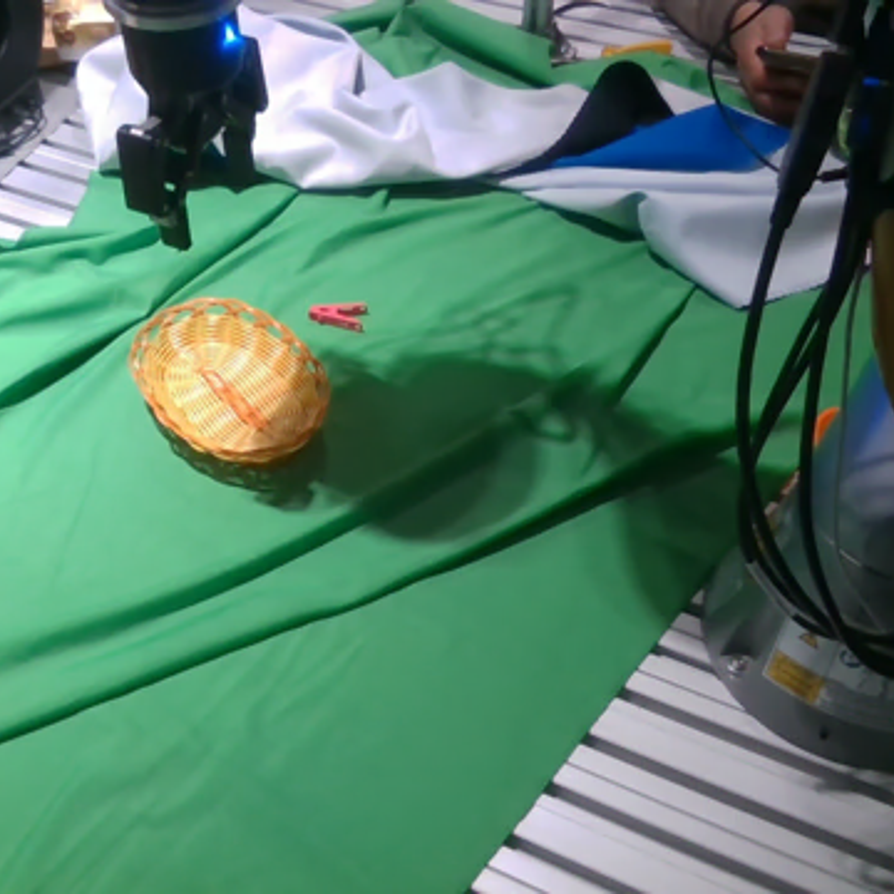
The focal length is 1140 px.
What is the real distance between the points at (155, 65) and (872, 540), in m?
0.519
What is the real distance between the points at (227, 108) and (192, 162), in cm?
4.8
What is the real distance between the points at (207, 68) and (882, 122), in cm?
40.3
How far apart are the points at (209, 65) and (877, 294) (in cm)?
42.1
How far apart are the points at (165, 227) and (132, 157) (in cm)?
6.4
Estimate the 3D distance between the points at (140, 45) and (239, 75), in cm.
11.8
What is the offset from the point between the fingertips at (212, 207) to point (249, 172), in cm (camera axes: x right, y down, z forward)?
2.5, -3.0, 1.9
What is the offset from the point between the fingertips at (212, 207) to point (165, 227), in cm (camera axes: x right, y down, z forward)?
-2.6, 2.4, -4.9
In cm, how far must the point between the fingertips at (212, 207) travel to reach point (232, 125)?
6.1
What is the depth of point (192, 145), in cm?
75.6
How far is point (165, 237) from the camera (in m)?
0.796
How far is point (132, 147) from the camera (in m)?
0.728
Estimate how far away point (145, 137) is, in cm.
72.1
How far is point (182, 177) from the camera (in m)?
0.765
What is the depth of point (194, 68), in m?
0.714
